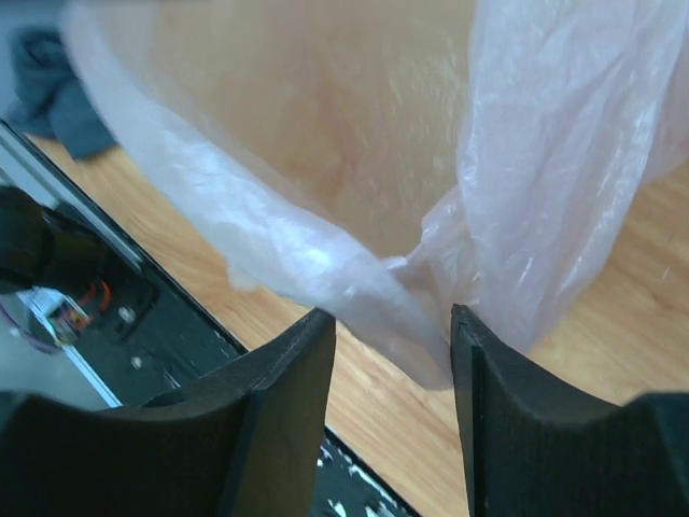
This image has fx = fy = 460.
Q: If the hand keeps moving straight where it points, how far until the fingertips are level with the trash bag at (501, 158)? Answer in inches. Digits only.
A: 1.4
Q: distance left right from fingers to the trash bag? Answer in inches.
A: 1.4 to the right
